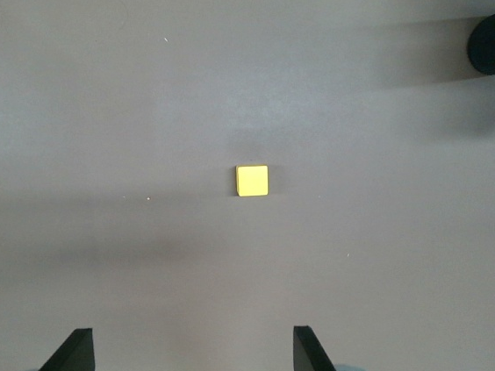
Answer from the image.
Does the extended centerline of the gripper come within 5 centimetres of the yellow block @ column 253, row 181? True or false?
false
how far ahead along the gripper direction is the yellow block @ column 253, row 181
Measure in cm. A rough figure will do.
42 centimetres
